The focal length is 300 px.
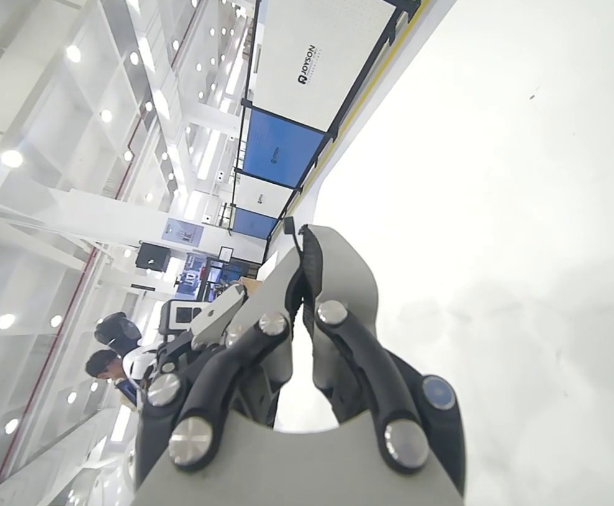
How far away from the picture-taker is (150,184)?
7.344m

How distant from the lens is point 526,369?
0.534 feet

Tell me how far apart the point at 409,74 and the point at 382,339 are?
1.204ft

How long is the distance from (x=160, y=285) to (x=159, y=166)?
335.6 centimetres

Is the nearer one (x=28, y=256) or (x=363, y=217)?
(x=363, y=217)

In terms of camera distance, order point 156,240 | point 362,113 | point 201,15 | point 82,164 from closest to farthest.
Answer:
point 362,113 → point 156,240 → point 82,164 → point 201,15

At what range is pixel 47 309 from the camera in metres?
6.275

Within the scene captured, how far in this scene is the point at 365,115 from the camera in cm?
233.0

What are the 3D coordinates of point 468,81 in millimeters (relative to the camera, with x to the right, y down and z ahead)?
(161, -170, 272)

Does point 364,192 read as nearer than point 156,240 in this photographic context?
Yes

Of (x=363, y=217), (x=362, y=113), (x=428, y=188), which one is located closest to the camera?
(x=428, y=188)

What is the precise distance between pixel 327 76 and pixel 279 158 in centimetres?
130.3

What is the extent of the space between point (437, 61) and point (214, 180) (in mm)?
7493

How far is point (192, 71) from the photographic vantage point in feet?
23.372

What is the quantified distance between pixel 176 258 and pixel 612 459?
611.0 centimetres

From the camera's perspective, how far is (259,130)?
3228mm

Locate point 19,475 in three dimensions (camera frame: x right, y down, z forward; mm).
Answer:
(-6079, 4714, 5896)

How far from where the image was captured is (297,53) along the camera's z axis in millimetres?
2347

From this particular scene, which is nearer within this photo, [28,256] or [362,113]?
[362,113]

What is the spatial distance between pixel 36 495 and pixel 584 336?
376.21 inches

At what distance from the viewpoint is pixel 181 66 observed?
276.98 inches

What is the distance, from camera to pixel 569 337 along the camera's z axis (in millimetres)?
147

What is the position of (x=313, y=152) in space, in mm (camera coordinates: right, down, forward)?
(108, -1248, 3418)
